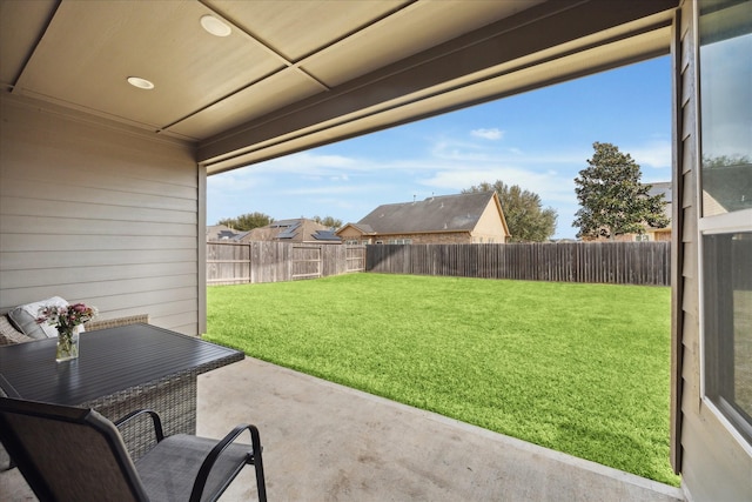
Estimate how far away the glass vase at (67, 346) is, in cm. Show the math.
Endpoints: (74, 326), (72, 359)
Actual span ≈ 15.9 cm
Span in the image = sqrt((74 - 72)^2 + (359 - 326)^2) = 33 px
Focal length ≈ 330 px
Depth = focal length * actual span / span in the image = 330 * 15.9 / 33 = 159.0 cm
